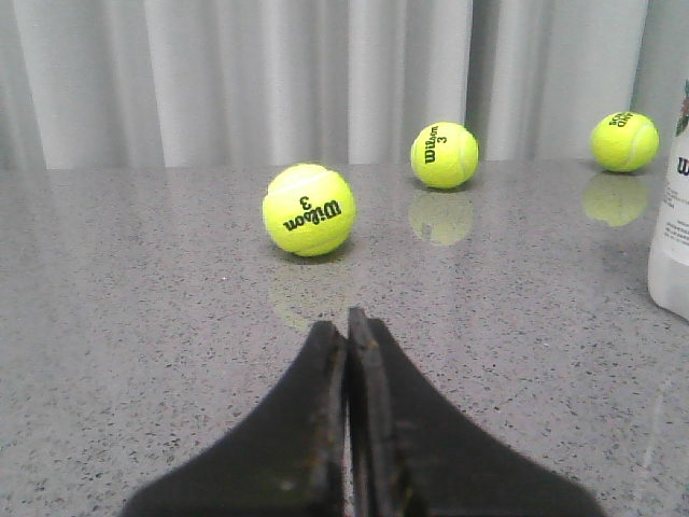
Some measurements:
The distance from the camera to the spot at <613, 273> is 362 mm.
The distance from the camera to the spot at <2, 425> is 236 mm.
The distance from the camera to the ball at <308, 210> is 365 mm.
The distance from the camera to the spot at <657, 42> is 646 mm.
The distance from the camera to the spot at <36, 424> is 236 mm.
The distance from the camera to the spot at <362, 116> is 648 mm.
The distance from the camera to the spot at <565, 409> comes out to 237 mm.
